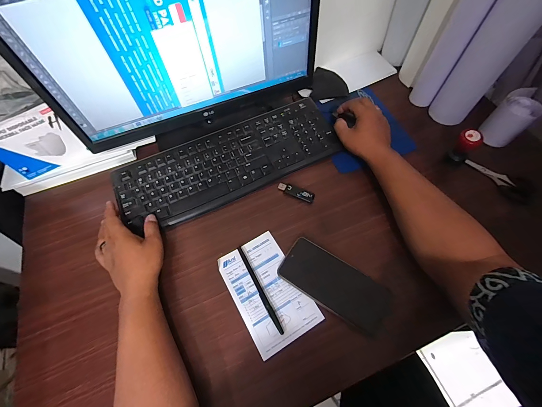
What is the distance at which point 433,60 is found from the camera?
0.540 m

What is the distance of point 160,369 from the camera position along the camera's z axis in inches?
12.75

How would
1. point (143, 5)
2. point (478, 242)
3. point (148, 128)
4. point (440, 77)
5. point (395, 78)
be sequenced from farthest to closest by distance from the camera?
point (395, 78) > point (440, 77) > point (148, 128) > point (478, 242) > point (143, 5)

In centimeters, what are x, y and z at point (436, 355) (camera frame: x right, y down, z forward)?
(62.7, 57.5, 103.4)

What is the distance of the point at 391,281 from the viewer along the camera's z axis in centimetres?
42.3

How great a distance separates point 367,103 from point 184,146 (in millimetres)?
369

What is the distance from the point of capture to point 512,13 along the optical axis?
399 mm

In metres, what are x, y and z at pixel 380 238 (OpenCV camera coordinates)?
(0.185, 0.059, 0.452)

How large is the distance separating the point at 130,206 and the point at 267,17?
1.281ft

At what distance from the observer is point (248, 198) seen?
1.624 ft

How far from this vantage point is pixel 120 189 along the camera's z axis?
18.83 inches

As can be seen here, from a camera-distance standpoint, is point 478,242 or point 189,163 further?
point 189,163

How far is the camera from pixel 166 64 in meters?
0.393

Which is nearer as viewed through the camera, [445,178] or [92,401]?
[92,401]

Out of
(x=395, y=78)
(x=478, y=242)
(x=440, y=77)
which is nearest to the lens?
(x=478, y=242)

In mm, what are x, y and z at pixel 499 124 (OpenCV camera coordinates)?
(443, -154, 514)

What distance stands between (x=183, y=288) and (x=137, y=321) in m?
0.092

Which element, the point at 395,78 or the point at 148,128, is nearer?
the point at 148,128

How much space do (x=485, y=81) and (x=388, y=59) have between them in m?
0.257

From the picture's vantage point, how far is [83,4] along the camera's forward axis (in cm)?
30.2

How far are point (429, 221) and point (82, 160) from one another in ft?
2.031

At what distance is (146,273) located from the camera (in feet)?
1.252

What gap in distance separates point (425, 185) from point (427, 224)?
67 mm
